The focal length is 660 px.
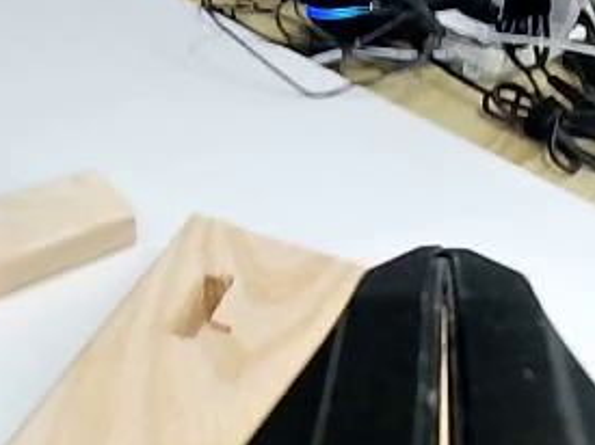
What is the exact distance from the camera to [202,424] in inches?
7.50

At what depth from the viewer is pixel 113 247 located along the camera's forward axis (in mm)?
274

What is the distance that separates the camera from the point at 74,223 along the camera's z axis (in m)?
0.263

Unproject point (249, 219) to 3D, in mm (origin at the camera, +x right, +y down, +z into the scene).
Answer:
(-20, -1, 302)

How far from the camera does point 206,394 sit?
7.80 inches

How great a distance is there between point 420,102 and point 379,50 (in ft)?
0.214

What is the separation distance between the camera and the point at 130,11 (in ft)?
1.491

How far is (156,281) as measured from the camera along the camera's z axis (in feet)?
0.760

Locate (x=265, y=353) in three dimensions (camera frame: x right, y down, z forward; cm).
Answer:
(-0.9, 4.1, 21.1)

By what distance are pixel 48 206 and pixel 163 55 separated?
176 millimetres

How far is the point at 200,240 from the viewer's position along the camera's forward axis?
0.251 metres

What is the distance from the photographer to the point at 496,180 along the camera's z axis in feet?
1.179

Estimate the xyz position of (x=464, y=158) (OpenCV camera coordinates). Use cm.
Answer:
(9.7, -3.8, 37.4)

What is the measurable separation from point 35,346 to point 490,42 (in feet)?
1.377

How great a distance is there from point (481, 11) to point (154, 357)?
0.460m

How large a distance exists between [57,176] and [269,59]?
174 millimetres

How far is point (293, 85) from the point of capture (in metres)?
0.413
